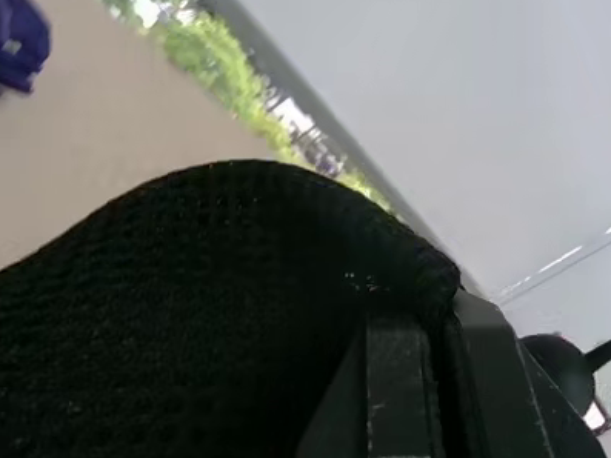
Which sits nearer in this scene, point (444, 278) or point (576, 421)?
point (576, 421)

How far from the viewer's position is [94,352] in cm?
9.4

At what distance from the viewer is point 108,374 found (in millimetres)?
92

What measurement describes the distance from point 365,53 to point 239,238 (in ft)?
2.345

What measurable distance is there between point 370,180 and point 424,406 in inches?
35.94

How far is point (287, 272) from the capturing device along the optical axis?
9.9 cm

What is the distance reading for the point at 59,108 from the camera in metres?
0.362

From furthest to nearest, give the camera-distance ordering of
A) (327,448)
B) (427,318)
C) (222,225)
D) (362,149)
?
1. (362,149)
2. (222,225)
3. (427,318)
4. (327,448)

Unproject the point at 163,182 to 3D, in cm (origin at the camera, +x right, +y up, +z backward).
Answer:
(-2.4, 0.8, -11.0)

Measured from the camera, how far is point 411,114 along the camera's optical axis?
2.899 ft

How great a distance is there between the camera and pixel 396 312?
0.088 metres

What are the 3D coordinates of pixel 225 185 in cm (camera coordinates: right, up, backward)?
(-1.3, 0.7, -10.7)

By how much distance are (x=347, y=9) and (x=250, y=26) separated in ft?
0.379

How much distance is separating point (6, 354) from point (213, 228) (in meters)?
0.036

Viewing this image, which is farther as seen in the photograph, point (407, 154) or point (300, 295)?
point (407, 154)

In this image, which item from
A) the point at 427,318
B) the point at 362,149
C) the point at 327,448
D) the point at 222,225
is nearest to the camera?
the point at 327,448

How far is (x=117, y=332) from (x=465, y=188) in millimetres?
1021

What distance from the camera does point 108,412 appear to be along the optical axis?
0.089 meters

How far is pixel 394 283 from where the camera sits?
0.295 feet

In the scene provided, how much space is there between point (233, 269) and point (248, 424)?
0.025m

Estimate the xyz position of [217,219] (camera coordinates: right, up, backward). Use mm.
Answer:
(-15, 2, -105)

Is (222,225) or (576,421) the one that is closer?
(576,421)

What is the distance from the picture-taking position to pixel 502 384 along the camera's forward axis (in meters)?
0.066
